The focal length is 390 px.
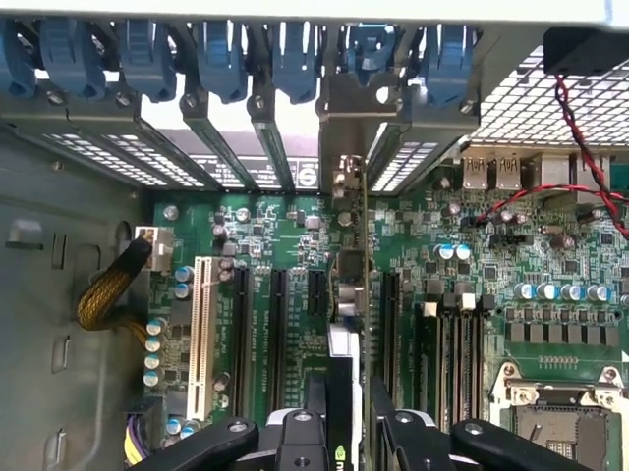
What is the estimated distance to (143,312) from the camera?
8.61 inches

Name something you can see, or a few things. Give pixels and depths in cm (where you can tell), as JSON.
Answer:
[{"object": "green motherboard", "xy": [286, 231], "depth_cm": 22.2}, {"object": "gpu", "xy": [363, 285]}]

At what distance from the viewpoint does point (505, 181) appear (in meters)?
0.207

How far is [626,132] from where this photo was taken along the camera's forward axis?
168 mm

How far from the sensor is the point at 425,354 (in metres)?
0.208

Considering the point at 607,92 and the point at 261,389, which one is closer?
the point at 607,92

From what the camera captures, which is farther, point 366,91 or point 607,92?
point 607,92

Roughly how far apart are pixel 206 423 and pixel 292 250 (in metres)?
0.107

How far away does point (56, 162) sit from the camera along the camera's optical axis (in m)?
0.151

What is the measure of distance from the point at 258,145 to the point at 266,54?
0.131 feet

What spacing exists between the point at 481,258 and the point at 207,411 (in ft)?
0.568

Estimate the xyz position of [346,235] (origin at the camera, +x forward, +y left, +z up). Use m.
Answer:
(0.221, -0.019, 0.002)

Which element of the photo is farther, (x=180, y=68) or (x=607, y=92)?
(x=607, y=92)

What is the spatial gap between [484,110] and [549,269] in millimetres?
117

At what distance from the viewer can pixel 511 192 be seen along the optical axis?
0.712 feet

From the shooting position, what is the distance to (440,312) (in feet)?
0.667

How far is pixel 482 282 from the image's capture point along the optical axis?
0.716 ft

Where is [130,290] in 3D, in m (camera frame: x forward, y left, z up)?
(0.205, 0.098, -0.027)
